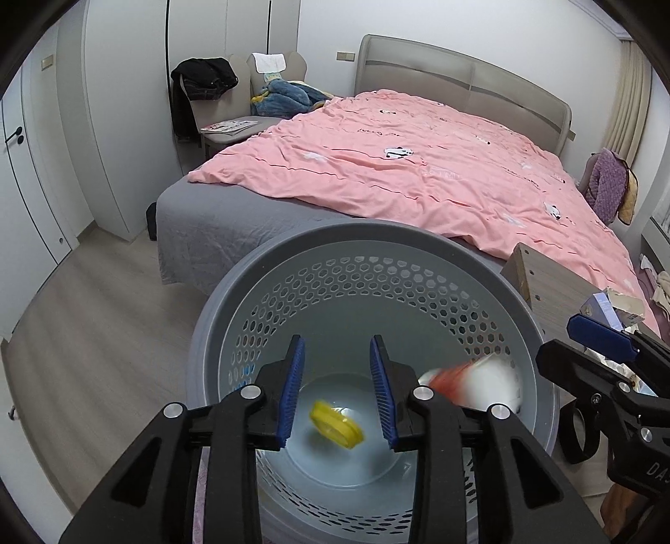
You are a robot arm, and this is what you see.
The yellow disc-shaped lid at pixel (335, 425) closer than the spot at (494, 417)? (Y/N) N
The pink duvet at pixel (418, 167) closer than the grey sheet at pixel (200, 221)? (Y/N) N
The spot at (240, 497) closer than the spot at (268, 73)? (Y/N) Y
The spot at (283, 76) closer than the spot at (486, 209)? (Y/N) N
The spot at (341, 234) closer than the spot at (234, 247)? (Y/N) Y
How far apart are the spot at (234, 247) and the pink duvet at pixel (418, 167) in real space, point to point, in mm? 518 mm
